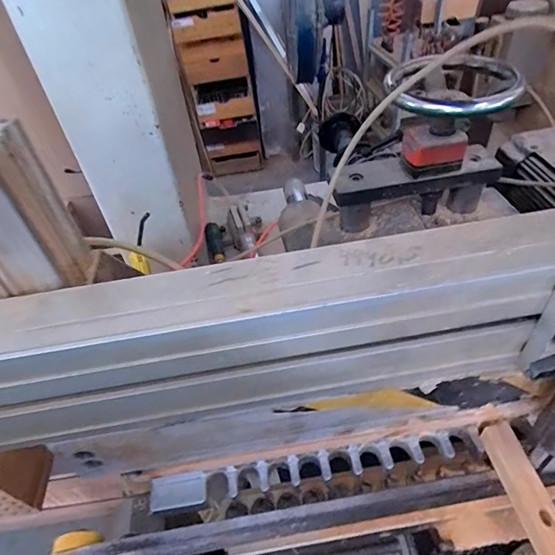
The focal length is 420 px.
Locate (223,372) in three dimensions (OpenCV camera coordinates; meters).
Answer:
(-0.034, 0.060, 0.269)

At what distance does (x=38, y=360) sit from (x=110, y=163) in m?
0.38

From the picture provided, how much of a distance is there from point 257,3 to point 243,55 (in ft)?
0.80

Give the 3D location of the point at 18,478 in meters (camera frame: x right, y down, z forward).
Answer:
(-0.443, 0.343, 0.725)

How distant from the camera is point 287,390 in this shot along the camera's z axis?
0.29 m

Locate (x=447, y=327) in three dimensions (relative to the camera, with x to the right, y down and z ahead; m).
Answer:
(0.107, 0.032, 0.267)

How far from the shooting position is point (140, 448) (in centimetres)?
32.8

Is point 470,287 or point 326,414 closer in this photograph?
point 470,287

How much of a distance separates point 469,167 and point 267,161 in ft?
8.12

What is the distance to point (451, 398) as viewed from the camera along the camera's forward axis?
0.34m

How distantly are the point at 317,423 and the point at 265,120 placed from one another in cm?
254.0

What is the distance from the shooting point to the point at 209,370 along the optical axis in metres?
0.27

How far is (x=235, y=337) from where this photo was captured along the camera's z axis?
0.799ft

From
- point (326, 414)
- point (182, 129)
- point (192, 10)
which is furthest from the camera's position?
point (192, 10)

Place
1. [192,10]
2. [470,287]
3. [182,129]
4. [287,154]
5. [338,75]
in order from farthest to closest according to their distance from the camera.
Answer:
[287,154]
[338,75]
[192,10]
[182,129]
[470,287]

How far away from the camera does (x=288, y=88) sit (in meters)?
2.40

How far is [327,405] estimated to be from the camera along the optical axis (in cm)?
31.6

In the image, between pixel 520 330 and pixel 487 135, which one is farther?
pixel 487 135

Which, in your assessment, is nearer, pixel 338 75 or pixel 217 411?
pixel 217 411

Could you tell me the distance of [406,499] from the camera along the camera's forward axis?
0.41 meters

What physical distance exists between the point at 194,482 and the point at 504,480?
0.984 ft

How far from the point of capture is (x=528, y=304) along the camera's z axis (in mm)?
264

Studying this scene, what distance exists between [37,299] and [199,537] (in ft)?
0.92
